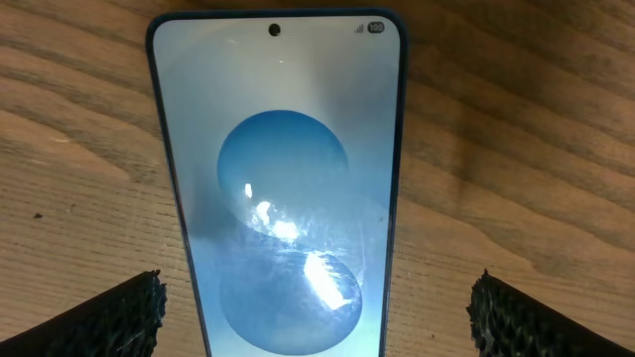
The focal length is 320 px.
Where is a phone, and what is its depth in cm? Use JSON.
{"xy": [279, 82], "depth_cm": 9.5}
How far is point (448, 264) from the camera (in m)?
0.13
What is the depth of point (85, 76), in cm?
10.3
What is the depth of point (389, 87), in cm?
9.5
